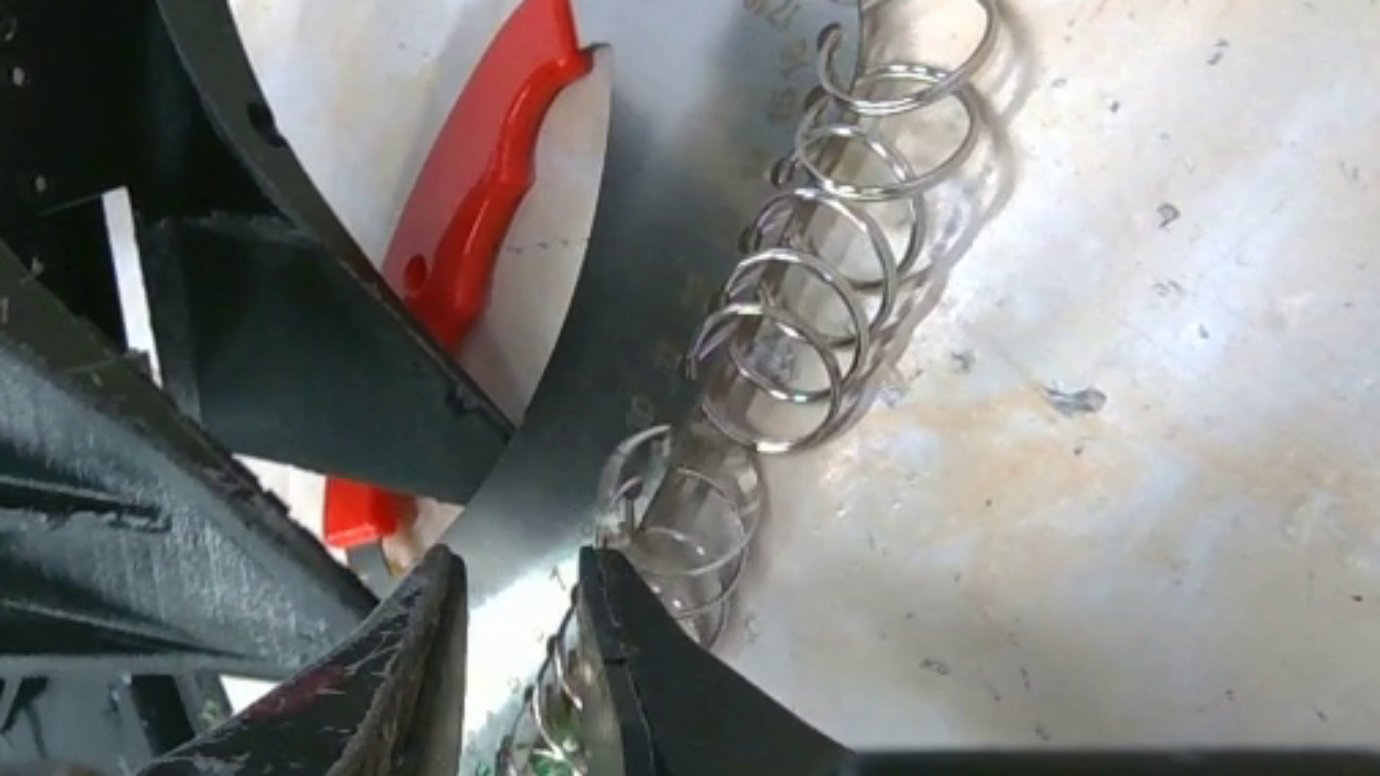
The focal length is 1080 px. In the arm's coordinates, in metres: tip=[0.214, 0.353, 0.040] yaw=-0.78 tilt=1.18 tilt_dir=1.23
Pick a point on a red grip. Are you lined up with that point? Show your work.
Red grip: at (479, 168)
Going straight down, the gripper lands at: (660, 566)
Gap right in the image ≈ -0.035 m
Gap up in the image ≈ 0.072 m
Image right, in the arm's axes = (cos(yaw), sin(yaw)) = (cos(-0.78), sin(-0.78)) = (0.711, -0.703)
Image up, in the arm's axes = (-sin(yaw), cos(yaw)) = (0.703, 0.711)
Move = gap right * image right + gap up * image up = -0.035 * (0.711, -0.703) + 0.072 * (0.703, 0.711) = (0.026, 0.076) m
Target = tip + move = (0.214, 0.353) + (0.026, 0.076) = (0.240, 0.429) m
Distance to move = sqrt(0.026^2 + 0.076^2) = 0.080 m
Lined up (within 0.02 m)? 0.080 >= 0.02, so no
